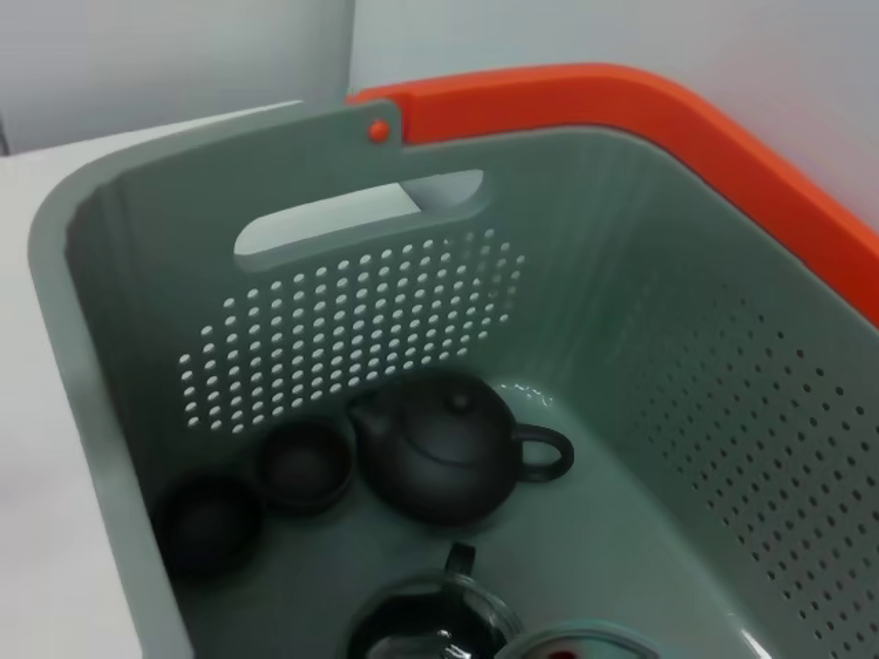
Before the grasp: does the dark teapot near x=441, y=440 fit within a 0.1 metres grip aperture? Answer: yep
